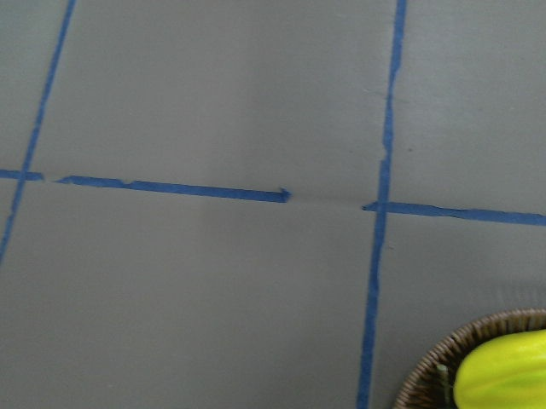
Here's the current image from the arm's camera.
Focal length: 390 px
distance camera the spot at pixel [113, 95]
45.2 centimeters

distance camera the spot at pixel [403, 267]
35.4 centimeters

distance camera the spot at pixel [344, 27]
41.7 centimeters

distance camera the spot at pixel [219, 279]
38.2 centimeters

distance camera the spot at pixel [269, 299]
36.9 centimeters

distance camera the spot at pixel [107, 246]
41.1 centimeters

